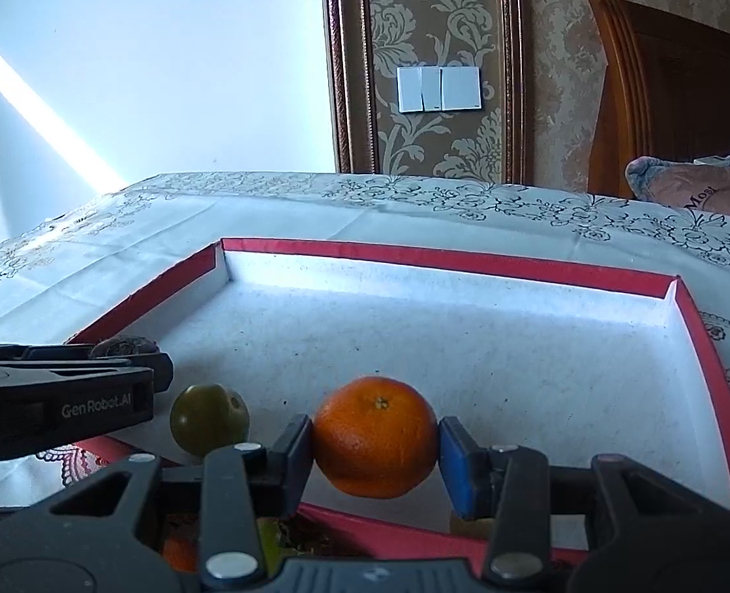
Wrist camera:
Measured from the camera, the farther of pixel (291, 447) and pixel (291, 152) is pixel (291, 152).
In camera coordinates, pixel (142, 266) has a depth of 41.1 cm.
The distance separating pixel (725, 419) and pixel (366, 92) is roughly 83.3 cm.
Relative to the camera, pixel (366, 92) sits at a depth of 85.2 cm.
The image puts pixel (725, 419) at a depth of 15.4 cm.
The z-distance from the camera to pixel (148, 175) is 88.1 cm.
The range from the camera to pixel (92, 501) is 6.9 cm.
